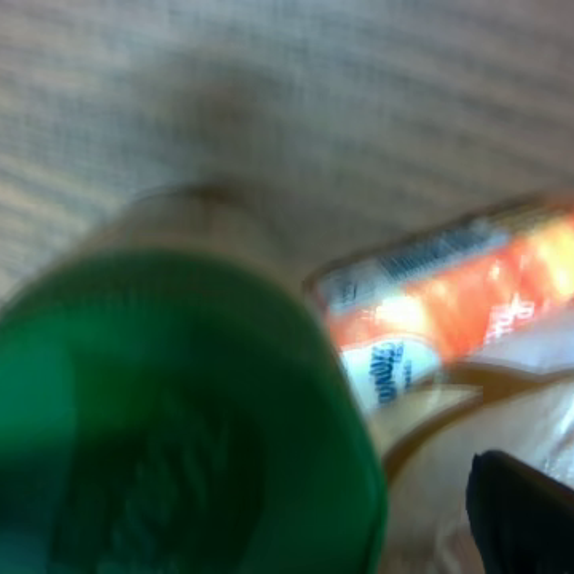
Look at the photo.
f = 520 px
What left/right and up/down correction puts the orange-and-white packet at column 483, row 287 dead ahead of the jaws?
6 centimeters right and 2 centimeters up.
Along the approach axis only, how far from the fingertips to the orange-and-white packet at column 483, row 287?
4 centimeters.
